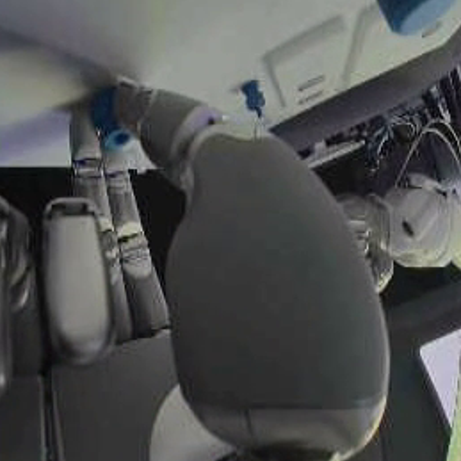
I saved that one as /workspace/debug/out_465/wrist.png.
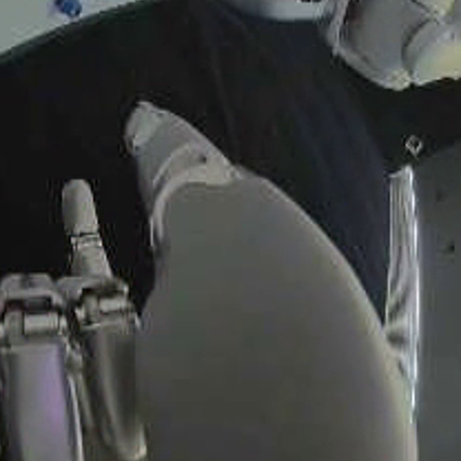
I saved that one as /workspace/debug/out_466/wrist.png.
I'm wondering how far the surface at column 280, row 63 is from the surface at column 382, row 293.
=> 1236 mm
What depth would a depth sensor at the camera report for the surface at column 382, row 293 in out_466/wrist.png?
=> 1770 mm
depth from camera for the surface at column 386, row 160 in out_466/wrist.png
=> 2535 mm
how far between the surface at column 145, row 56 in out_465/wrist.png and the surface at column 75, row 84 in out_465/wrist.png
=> 34 mm
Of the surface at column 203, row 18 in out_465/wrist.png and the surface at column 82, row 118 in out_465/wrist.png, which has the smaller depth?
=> The surface at column 203, row 18 in out_465/wrist.png
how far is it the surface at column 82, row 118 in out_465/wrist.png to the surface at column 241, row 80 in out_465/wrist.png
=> 103 mm
